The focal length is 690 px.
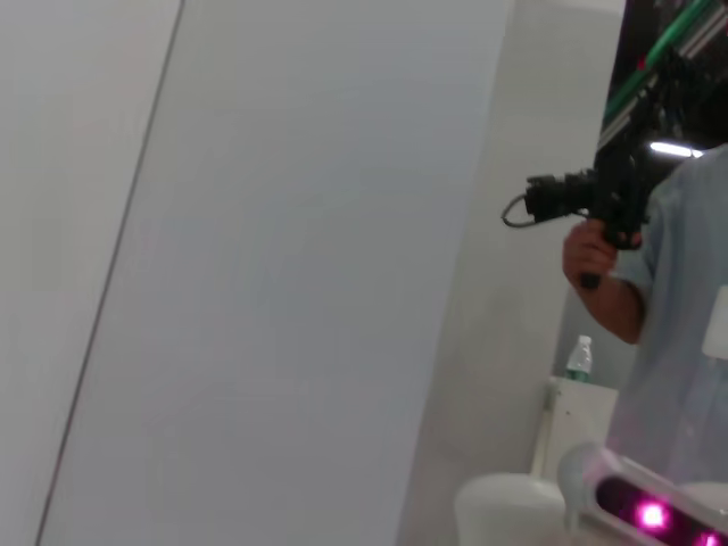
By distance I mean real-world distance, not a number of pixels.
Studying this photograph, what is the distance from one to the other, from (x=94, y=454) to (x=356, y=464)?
0.932ft

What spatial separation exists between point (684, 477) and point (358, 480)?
450mm

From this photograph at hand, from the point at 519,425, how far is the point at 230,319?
1.147m

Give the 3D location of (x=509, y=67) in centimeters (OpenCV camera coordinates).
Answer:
(40.3, -55.4, 183.9)

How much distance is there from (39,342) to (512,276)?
4.300 feet

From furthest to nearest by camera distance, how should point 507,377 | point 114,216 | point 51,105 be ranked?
point 507,377 > point 114,216 > point 51,105

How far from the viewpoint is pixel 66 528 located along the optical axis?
0.742 meters

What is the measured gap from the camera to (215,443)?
76.7 centimetres

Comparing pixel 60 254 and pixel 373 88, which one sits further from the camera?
pixel 373 88

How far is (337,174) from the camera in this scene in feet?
2.663

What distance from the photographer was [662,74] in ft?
4.025

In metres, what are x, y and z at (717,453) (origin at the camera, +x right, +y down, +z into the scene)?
(0.463, 0.227, 0.897)

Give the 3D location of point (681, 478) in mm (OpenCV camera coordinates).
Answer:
(428, 265, 919)

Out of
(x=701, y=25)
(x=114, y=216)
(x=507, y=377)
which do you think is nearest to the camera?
(x=114, y=216)

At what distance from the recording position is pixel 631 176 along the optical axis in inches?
38.17

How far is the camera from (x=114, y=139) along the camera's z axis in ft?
2.371

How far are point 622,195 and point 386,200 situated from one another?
14.67 inches

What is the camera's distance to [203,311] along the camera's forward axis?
77.9 cm

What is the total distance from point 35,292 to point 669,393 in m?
0.821

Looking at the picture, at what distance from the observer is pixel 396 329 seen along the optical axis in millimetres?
802

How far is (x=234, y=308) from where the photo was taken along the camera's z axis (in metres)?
0.783

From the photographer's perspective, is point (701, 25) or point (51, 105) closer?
point (51, 105)

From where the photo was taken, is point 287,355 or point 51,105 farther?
point 287,355
